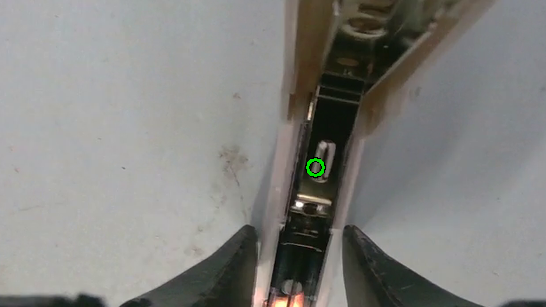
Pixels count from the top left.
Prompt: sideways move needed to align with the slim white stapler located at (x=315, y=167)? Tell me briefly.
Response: Maybe 0.6 cm right.

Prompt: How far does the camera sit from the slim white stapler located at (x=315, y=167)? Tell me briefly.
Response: It's about 12.0 cm away.

